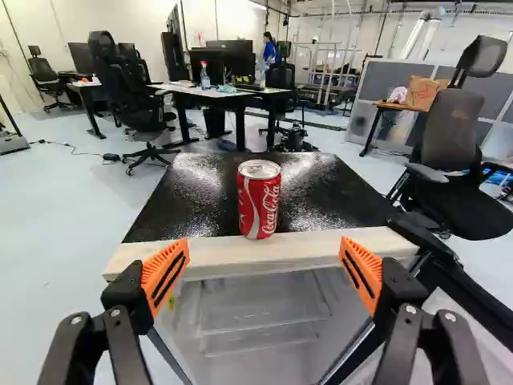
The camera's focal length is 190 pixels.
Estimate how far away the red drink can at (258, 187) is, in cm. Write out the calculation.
Real size ≈ 11.2 cm
Endpoints: (258, 160), (258, 239)
Size in pixels = 239 - 160 = 79 px
Distance from the camera = focal length × real size / size in pixels = 190 × 11.2 / 79 = 26.9 cm
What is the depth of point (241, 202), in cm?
25.7
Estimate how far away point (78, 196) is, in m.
1.684
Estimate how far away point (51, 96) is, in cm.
453.4
